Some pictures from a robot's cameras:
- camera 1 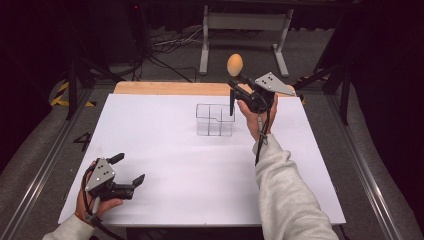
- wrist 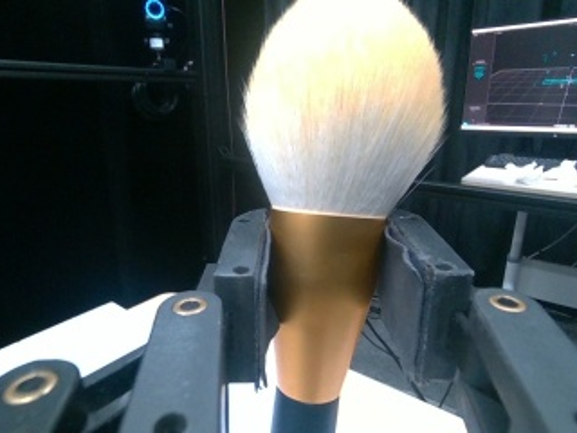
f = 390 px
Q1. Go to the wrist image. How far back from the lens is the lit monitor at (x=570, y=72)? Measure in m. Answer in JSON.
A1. {"result_m": 1.23}

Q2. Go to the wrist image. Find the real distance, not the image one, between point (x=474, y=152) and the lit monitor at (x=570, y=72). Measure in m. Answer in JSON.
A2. {"result_m": 0.48}

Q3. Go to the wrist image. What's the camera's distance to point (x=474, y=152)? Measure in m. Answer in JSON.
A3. {"result_m": 1.66}

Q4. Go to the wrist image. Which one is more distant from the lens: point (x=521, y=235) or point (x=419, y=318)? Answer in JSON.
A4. {"result": "point (x=521, y=235)"}

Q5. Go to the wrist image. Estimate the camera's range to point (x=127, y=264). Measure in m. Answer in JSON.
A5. {"result_m": 1.34}

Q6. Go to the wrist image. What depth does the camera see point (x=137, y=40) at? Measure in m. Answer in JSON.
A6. {"result_m": 1.21}

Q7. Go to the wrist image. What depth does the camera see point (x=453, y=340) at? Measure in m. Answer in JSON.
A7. {"result_m": 0.07}

